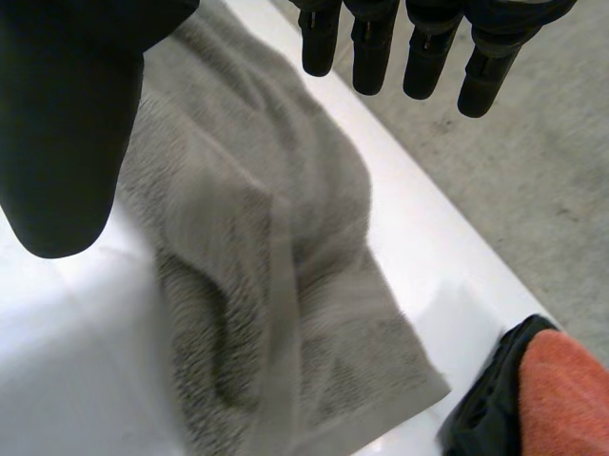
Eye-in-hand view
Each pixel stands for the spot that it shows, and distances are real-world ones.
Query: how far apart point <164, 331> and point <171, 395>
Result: approximately 28 millimeters
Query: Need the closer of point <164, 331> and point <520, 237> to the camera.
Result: point <164, 331>
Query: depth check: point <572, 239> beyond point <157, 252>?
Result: yes
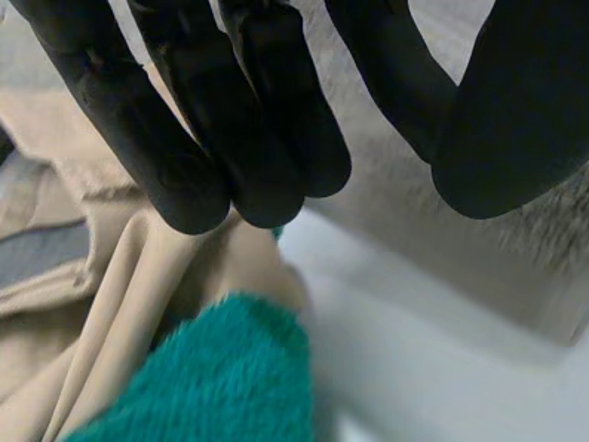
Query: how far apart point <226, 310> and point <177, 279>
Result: approximately 21 millimeters
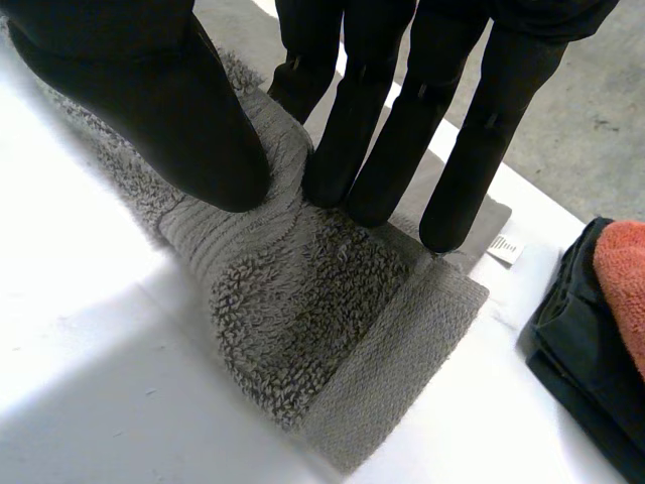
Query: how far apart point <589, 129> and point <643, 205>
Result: approximately 113 millimeters
